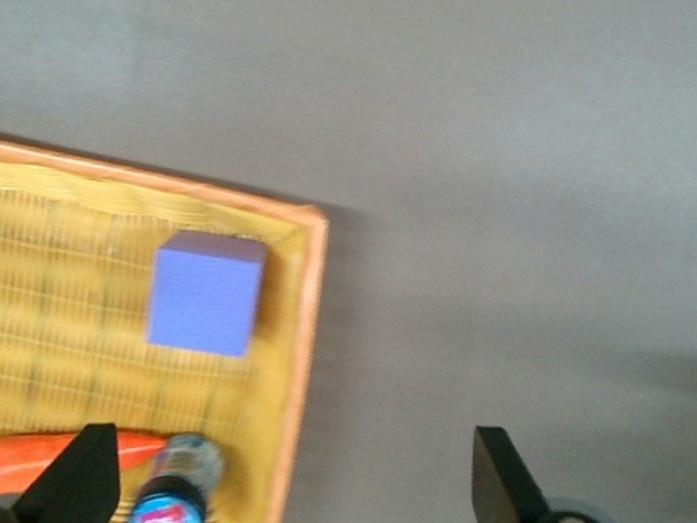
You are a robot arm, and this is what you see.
pixel of the purple cube: (204, 293)
small bottle (x, y): (170, 515)
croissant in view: false
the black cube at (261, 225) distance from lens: not found
